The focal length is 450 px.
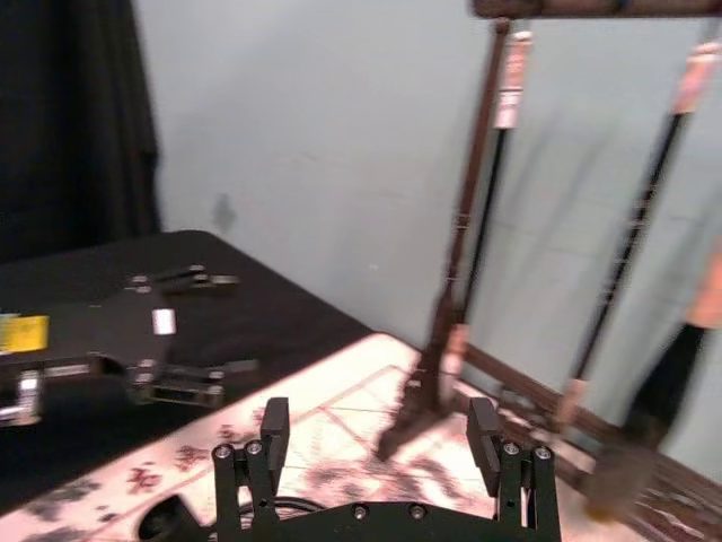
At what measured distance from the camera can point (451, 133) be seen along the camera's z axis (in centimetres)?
43.0

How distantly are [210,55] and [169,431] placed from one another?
1.914ft

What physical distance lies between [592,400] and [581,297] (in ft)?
0.322

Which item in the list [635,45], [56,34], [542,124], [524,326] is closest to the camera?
[635,45]

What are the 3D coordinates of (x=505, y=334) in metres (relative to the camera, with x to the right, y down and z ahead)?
(0.147, 0.065, 0.452)

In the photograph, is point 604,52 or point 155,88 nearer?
point 604,52

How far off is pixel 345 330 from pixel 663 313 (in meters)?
0.324

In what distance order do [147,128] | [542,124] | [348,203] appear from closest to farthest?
[542,124] → [348,203] → [147,128]

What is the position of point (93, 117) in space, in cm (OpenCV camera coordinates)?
(-45.7, -26.1, 74.6)

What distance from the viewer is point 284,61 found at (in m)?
0.578

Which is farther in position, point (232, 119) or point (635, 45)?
point (232, 119)

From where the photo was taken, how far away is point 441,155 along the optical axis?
44.2cm

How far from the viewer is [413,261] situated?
50.8 centimetres

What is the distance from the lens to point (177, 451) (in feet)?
1.174

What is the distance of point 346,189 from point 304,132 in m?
0.104

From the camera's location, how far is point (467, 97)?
41.3cm

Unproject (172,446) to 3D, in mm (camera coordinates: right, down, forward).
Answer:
(-156, 144, 361)

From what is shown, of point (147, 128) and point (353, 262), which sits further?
point (147, 128)

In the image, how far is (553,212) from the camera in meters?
0.383

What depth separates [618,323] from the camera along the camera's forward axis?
0.366m

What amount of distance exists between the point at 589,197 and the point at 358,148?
260 millimetres

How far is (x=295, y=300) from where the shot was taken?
1.891 ft

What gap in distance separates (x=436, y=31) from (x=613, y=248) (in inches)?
10.05
